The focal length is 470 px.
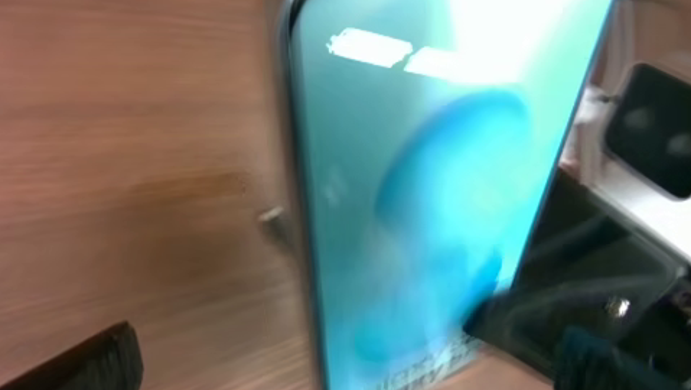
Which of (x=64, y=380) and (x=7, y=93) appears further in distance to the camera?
(x=7, y=93)

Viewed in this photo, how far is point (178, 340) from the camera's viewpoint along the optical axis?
1.021ft

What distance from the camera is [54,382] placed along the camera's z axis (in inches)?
2.76

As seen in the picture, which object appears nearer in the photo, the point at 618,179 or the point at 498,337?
the point at 498,337

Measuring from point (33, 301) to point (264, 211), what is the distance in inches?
5.75

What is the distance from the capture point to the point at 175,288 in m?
0.304

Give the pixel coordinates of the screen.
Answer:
[442,168]

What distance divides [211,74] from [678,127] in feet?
0.827

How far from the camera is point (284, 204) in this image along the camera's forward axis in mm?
351

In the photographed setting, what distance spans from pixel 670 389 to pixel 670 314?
5.41 inches

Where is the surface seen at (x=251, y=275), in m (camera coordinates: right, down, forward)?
(-0.067, 0.057, 0.341)

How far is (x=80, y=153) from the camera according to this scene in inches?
10.13

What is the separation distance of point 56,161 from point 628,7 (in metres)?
0.850

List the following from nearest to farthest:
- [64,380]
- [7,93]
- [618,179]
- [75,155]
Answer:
[64,380] → [618,179] → [7,93] → [75,155]

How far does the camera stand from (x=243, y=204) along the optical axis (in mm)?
328

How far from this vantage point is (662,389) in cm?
6.7

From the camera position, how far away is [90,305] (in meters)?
0.272

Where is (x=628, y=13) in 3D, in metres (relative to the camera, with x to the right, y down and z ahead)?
(0.468, -0.299, 0.749)
